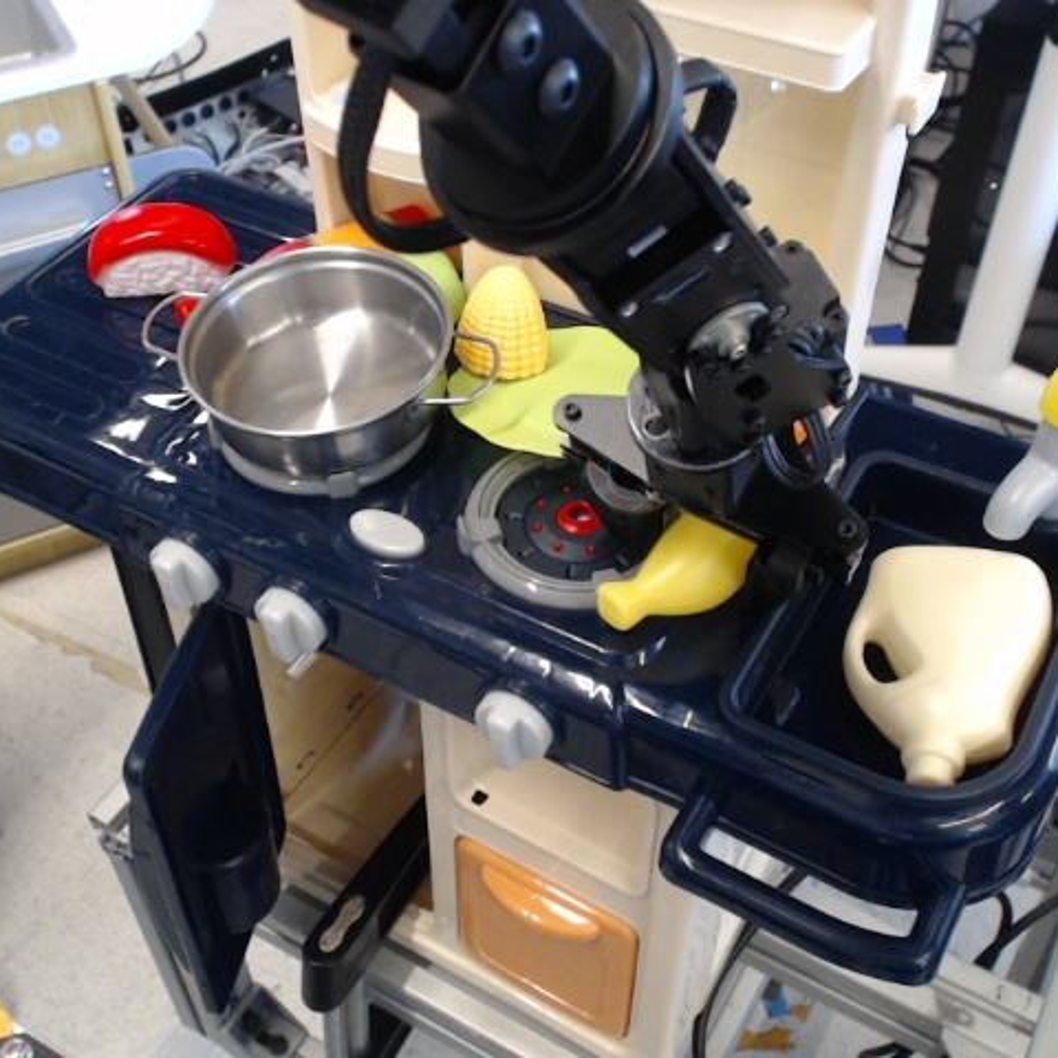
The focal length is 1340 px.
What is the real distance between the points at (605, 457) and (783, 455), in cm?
5.6
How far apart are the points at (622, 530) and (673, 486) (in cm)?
5.4
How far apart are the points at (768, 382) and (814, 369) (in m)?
0.014
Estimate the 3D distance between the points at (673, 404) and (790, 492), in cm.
6.9
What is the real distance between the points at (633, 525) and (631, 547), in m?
0.014
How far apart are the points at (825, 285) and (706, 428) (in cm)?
4.6
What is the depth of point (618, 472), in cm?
42.2
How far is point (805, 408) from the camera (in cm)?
34.0
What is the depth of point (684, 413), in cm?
33.9
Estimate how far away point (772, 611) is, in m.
0.436
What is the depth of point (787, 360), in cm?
31.2
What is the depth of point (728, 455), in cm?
35.5
